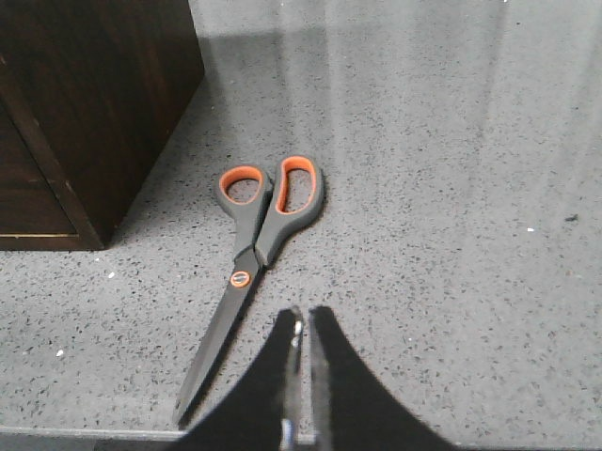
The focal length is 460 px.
How far left or right should I steer the arm to line up with the scissors? Tell me briefly.
That's 2.4 cm left.

What is the forward (approach-axis) distance from the jaw tips to the scissors? Tell me briefly.
17.9 cm or so.

